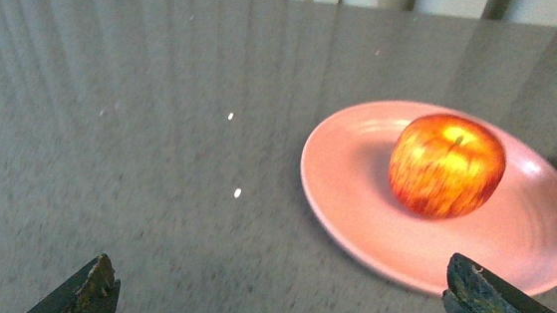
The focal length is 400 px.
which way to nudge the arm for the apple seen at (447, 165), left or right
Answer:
right
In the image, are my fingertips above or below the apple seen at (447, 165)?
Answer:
below
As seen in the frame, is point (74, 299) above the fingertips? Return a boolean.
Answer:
false
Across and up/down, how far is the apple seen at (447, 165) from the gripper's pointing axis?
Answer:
123 millimeters right, then 49 millimeters down
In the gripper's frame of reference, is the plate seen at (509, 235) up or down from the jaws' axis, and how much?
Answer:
107 millimeters down
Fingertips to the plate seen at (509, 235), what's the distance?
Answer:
~257 millimeters
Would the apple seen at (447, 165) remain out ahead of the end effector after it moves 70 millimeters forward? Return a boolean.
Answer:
true
